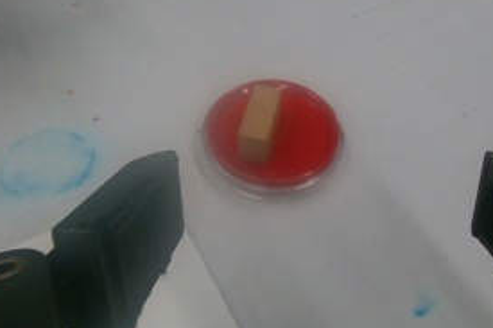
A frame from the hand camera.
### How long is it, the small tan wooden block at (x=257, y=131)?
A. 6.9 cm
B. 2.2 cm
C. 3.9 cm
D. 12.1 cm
C

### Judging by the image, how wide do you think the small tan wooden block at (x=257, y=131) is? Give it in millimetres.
17 mm

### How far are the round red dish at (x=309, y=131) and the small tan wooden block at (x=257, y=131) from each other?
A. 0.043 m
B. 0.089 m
A

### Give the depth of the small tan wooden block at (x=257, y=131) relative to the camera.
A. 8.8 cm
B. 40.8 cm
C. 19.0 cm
C

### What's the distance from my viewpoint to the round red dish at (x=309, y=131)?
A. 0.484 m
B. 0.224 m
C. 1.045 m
B

